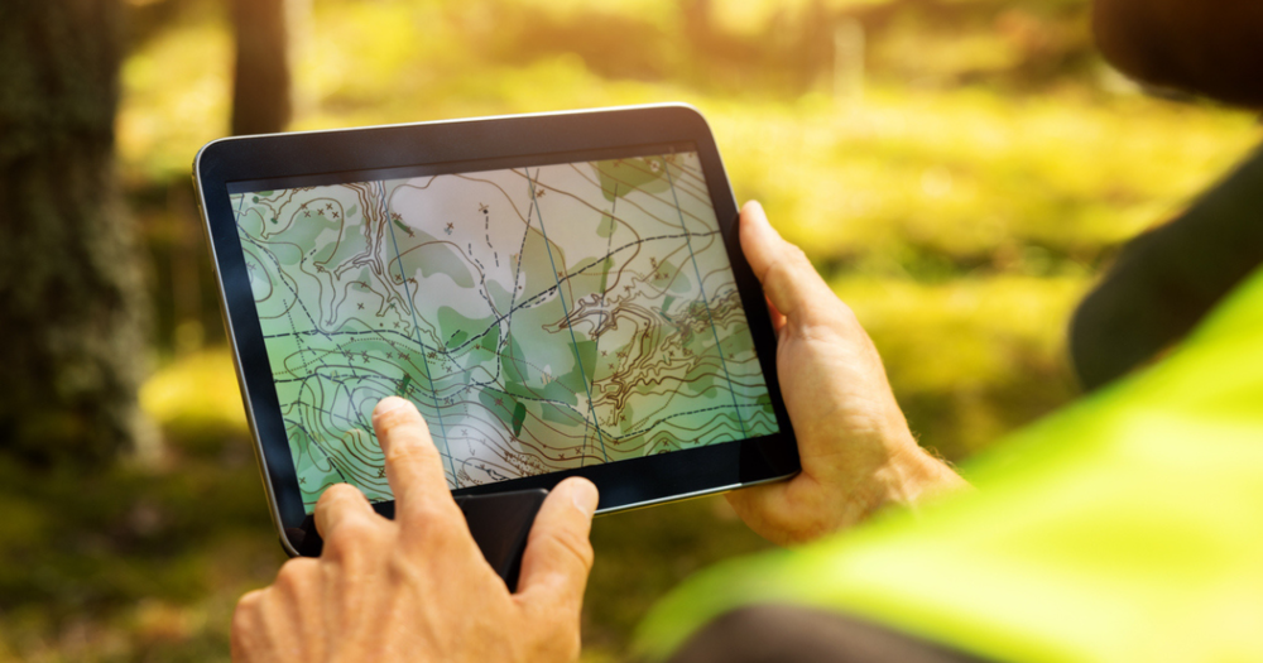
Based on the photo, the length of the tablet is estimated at twenty-four centimetres.
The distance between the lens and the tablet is forty-four centimetres.
